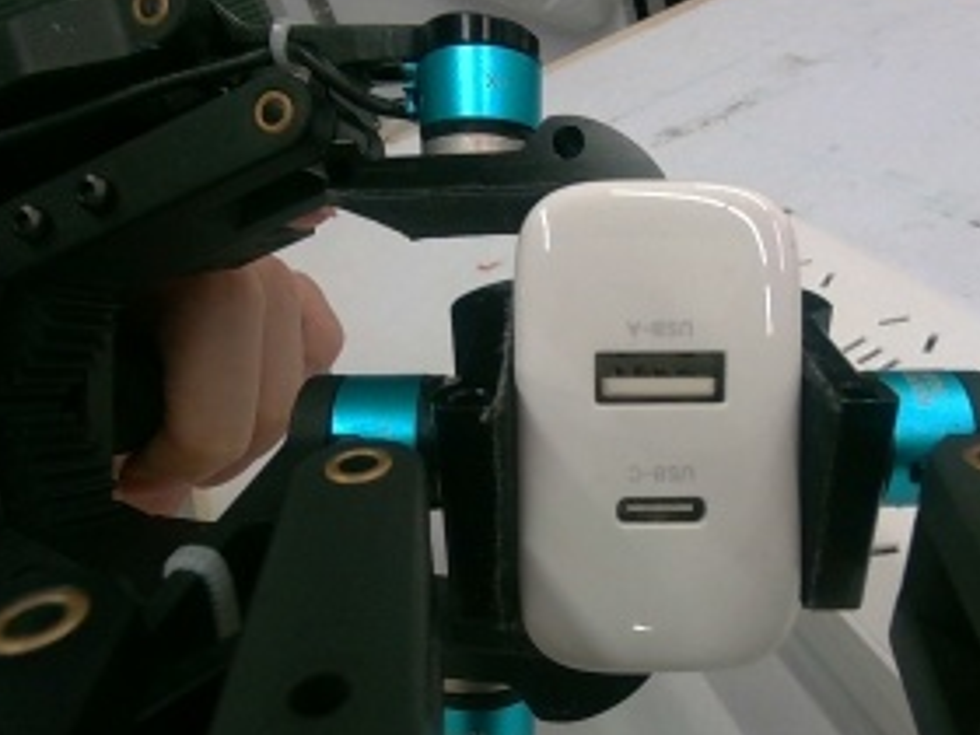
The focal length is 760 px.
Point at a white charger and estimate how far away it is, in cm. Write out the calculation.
Pixel: (659, 271)
Opposite edges: (658, 183), (658, 670)
Size in pixels = 670 - 183 = 487 px
True size ≈ 5.5 cm
Distance = focal length * true size / size in pixels = 760 * 5.5 / 487 = 8.6 cm
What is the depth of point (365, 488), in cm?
7.1
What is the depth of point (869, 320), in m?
0.212
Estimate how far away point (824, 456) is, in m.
0.084
